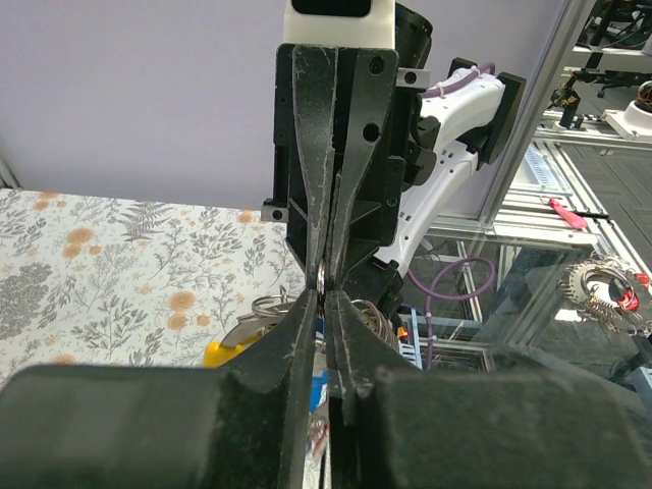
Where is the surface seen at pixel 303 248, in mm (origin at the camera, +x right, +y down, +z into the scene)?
(-13, -1, 205)

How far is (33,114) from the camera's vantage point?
750 millimetres

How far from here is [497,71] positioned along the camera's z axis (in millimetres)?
641

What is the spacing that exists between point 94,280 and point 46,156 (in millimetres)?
353

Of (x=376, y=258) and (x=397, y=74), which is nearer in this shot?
(x=397, y=74)

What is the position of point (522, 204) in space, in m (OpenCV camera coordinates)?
(0.438, -0.103, 0.890)

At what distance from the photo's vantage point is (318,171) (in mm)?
173

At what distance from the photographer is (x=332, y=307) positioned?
12.2 cm

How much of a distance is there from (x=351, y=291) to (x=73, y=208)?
618mm

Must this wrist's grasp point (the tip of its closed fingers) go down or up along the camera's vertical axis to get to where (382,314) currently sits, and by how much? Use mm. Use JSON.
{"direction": "down", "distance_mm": 64}

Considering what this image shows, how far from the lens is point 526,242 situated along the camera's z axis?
0.805 meters

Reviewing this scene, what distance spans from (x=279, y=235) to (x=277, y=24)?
35.7 cm

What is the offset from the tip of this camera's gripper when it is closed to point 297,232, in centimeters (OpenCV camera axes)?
(-1.3, -2.8, 6.5)

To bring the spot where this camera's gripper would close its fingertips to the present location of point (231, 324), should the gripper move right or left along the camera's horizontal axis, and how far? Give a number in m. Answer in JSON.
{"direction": "left", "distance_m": 0.144}

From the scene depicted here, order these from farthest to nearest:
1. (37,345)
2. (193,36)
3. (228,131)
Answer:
(228,131), (193,36), (37,345)

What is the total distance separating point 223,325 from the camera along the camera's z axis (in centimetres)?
60.3

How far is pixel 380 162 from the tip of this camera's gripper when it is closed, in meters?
0.088

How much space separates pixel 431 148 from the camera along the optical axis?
362 millimetres

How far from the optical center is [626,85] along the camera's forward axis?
1.034 meters

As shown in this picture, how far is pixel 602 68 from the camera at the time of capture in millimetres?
718

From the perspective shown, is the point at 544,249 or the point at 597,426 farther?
the point at 544,249

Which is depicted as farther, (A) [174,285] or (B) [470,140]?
(A) [174,285]

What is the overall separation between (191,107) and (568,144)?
1020 millimetres

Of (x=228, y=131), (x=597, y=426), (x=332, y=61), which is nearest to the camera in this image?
(x=597, y=426)

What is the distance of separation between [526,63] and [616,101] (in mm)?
792

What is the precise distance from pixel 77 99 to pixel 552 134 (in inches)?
46.23

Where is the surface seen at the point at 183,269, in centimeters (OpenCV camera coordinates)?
(-24.9, 3.4, 68.1)
